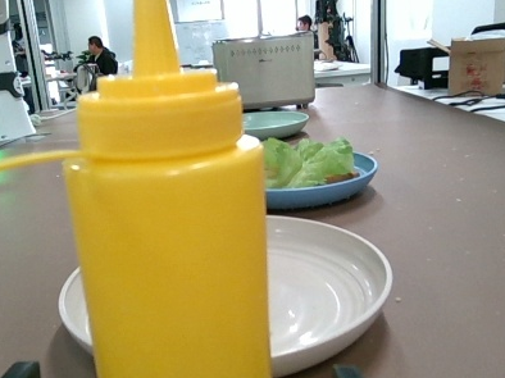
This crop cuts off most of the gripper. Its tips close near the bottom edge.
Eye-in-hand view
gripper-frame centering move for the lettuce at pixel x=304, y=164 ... Right by 10 centimeters, up by 5 centimeters.
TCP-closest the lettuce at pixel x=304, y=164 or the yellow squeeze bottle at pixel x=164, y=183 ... The yellow squeeze bottle.
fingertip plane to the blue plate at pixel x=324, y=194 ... 31 centimeters.
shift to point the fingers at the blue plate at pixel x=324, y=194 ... Right by 11 centimeters, up by 3 centimeters.
